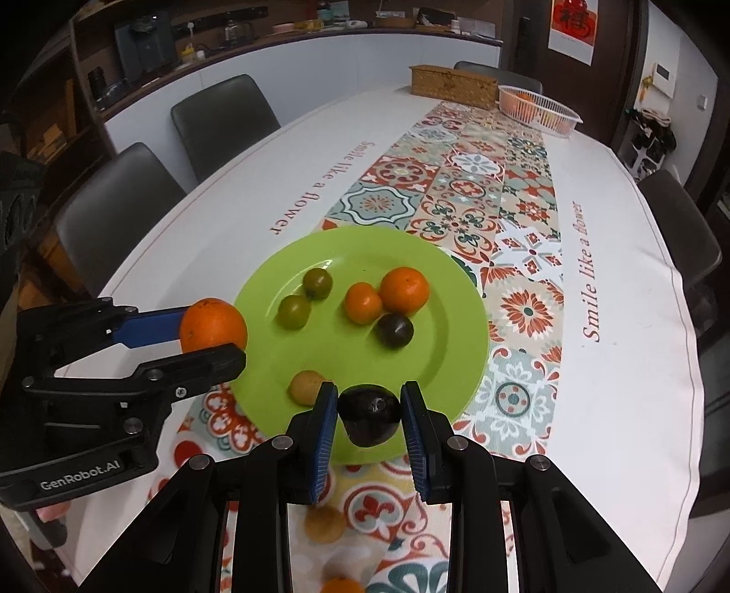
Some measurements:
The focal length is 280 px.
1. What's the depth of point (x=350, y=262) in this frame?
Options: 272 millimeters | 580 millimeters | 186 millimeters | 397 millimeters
272 millimeters
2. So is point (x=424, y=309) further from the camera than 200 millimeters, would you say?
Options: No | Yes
Yes
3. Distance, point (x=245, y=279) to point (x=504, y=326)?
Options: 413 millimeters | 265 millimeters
265 millimeters
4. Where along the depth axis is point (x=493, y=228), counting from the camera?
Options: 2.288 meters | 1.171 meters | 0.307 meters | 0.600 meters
0.307 meters
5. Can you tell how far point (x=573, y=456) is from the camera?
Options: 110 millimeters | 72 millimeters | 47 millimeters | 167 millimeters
167 millimeters
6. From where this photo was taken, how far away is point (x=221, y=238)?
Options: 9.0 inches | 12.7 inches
12.7 inches
